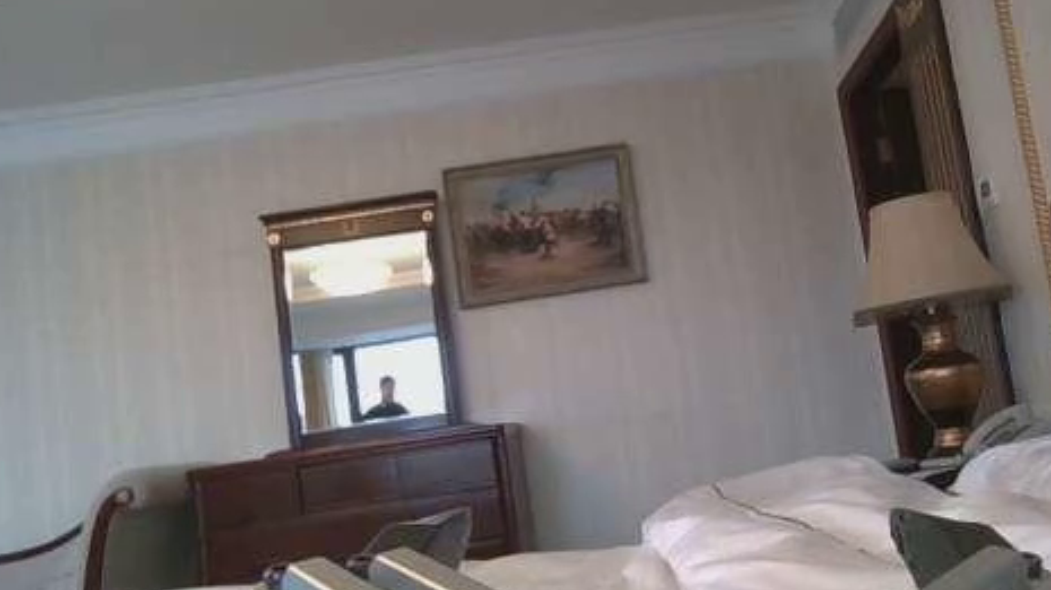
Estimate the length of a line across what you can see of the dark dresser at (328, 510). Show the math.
True size ≈ 115.5 cm
Endpoints: (199, 527), (522, 485)
Size in pixels = sqrt((522 - 199)^2 + (527 - 485)^2) = 326 px
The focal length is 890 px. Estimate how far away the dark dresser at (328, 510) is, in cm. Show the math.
Depth = focal length * true size / size in pixels = 890 * 115.5 / 326 = 315.3 cm
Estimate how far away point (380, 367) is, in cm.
363.7
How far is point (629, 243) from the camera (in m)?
3.727
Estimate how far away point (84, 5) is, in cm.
295.5
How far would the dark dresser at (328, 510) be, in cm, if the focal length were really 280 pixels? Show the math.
Depth = focal length * true size / size in pixels = 280 * 115.5 / 326 = 99.2 cm
